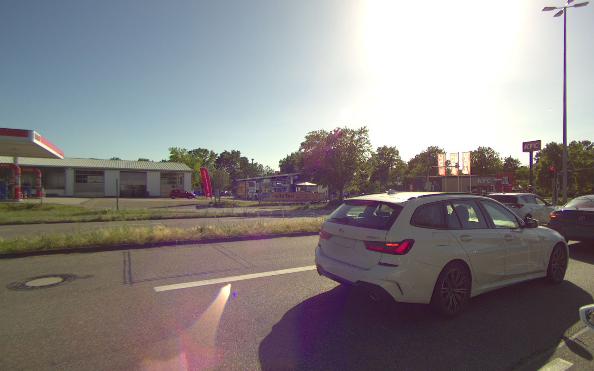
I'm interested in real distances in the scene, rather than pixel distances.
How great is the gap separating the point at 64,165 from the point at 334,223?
55.2 m

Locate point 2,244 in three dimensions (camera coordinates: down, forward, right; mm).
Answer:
(1171, 6570, -6396)

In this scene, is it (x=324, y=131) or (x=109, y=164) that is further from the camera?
(x=109, y=164)

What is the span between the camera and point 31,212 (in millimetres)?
19274

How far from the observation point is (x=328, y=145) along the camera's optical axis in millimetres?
32468

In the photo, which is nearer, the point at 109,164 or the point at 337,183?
the point at 337,183

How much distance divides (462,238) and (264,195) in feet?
101

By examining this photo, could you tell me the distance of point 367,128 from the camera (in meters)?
33.2

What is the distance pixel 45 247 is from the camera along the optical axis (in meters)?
6.61

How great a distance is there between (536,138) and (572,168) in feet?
77.2

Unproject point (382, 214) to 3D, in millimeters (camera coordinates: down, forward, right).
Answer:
(306, 3635, 995)

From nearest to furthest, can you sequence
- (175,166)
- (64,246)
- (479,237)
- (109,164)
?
(479,237), (64,246), (109,164), (175,166)

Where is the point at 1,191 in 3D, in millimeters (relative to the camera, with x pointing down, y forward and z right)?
(303, 27590, -26963)

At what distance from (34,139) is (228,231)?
28.6 meters

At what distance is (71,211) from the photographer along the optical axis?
2041 cm

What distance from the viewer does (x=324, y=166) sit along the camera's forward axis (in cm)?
3278

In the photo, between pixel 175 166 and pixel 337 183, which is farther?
pixel 175 166

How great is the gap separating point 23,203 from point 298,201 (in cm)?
2405

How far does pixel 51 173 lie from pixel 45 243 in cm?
4904

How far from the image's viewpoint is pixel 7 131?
25303 mm

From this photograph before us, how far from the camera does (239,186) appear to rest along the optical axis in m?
35.5

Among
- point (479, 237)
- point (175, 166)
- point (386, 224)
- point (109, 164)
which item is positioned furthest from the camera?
point (175, 166)

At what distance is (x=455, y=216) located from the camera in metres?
3.94
